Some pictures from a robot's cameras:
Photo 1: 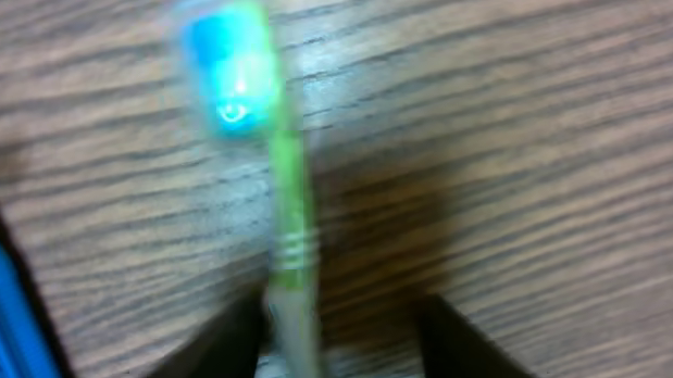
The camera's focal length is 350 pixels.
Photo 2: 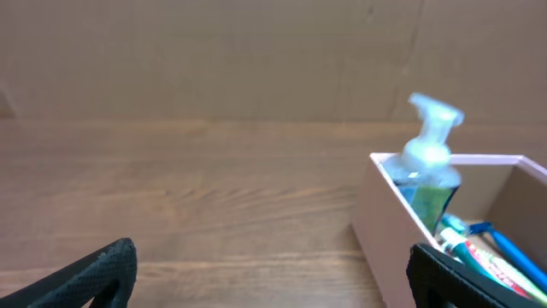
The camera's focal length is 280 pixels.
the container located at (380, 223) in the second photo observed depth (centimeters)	27.2
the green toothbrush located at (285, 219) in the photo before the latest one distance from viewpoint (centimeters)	9.6
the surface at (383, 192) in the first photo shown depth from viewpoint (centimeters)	9.5
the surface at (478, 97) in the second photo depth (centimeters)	66.0
